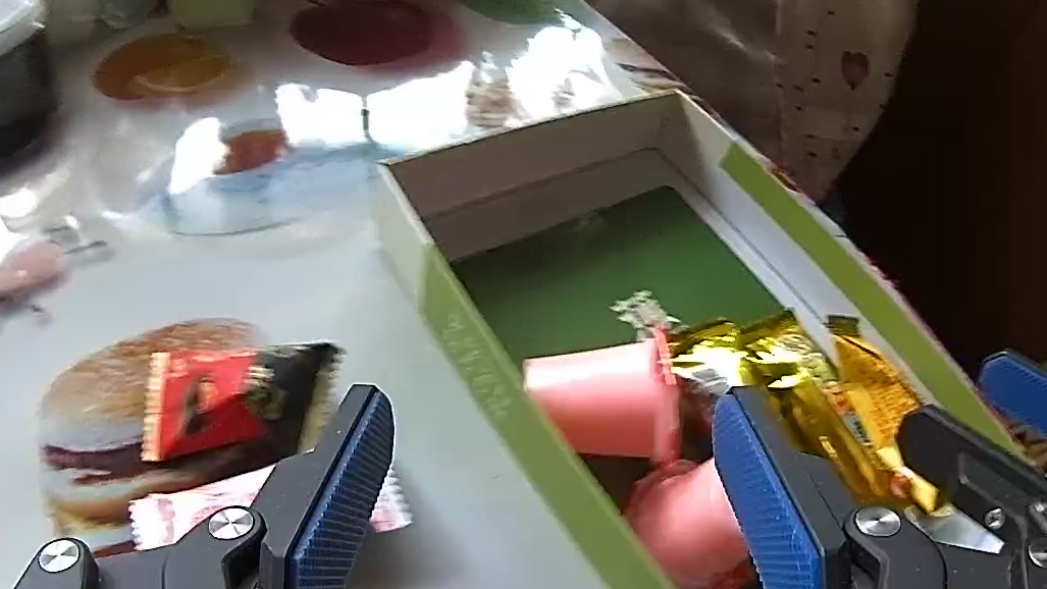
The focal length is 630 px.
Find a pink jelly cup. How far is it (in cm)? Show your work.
Position in the image: (611, 398)
Opposite edges: (553, 422), (676, 393)
Apparent size = sqrt((676 - 553)^2 + (422 - 393)^2) = 126 px
Physical size: about 3.5 cm
Depth = focal length * physical size / apparent size = 630 * 3.5 / 126 = 17.5 cm
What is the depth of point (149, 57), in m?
0.275
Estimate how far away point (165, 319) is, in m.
0.186
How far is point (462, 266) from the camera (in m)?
0.228
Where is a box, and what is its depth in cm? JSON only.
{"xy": [463, 201], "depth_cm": 24.0}
